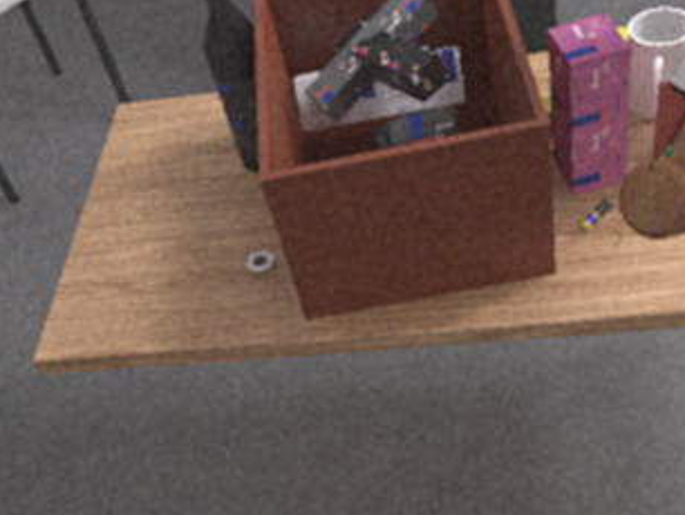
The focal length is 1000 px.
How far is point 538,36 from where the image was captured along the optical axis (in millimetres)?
2351

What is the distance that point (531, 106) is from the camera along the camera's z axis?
1.053 meters

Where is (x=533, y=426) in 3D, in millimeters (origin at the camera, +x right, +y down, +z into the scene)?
(344, 303, 1768)

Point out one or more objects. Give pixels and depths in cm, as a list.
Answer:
- bottle (231,59): 127.7 cm
- jar (679,193): 72.5 cm
- box (399,63): 117.8 cm
- mug (657,57): 126.2 cm

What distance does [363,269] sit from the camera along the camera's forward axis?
1140mm

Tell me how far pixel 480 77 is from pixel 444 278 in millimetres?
403

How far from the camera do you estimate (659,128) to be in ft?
2.575

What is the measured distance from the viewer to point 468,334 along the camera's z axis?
1.144 metres

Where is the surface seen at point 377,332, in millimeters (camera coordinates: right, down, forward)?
(40, 87, 1158)

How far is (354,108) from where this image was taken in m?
1.310

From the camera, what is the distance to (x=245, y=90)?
1.310 metres

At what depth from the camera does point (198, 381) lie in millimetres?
1995

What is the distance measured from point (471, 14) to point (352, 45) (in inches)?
7.70
